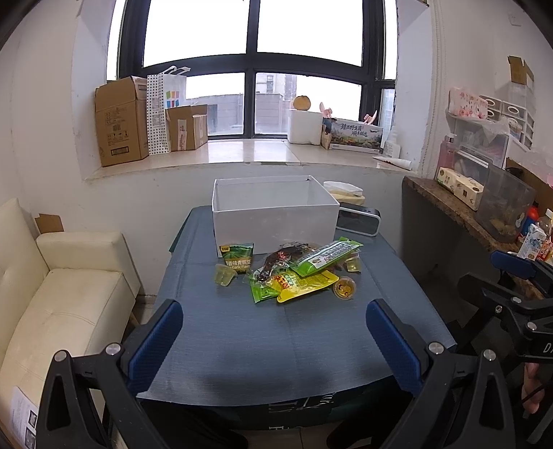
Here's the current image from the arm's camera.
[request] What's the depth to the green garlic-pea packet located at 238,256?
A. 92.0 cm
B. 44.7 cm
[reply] B.
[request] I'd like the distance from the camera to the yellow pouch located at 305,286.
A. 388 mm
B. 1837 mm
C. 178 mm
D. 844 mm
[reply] A.
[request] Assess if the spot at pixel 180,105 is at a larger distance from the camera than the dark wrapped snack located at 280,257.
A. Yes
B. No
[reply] A.
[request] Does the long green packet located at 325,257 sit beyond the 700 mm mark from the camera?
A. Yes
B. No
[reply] B.
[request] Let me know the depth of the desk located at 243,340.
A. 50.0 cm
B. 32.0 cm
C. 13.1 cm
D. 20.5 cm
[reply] B.
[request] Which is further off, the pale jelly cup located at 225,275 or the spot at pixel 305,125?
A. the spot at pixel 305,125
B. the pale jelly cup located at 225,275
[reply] A.
